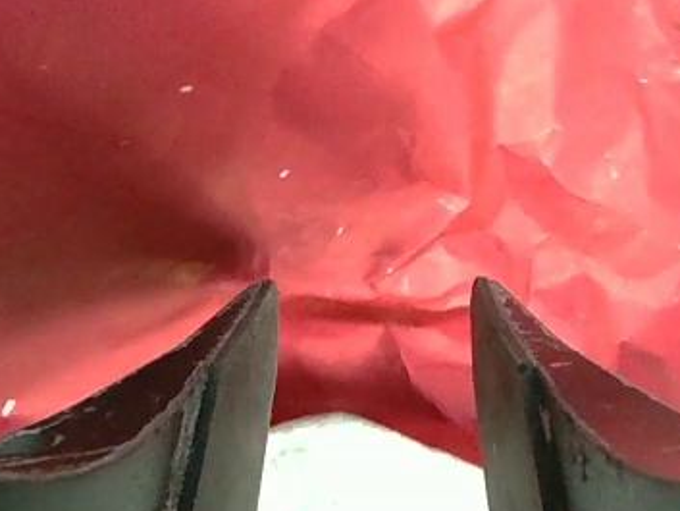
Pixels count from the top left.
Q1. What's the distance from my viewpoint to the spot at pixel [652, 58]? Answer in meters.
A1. The spot at pixel [652, 58] has a depth from the camera of 0.223 meters.

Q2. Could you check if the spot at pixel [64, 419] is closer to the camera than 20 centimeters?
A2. yes

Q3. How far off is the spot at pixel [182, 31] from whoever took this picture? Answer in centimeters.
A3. From the viewpoint of this photo, the spot at pixel [182, 31] is 16.3 centimeters away.

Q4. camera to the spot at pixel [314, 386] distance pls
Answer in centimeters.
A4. The spot at pixel [314, 386] sits 20.0 centimeters from the camera.

